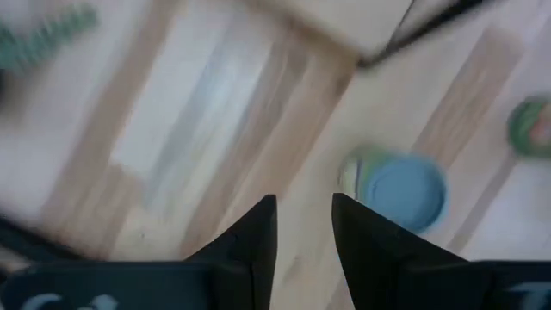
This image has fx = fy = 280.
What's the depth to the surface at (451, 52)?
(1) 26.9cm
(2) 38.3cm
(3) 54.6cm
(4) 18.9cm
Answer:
1
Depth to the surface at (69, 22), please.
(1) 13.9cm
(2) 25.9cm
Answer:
2
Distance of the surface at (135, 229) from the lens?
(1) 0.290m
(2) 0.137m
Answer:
1
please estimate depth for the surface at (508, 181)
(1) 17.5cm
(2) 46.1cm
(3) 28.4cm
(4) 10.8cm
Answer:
3
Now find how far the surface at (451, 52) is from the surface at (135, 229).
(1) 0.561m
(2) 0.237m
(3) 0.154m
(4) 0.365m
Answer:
4
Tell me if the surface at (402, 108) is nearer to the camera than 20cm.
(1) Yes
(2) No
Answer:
2
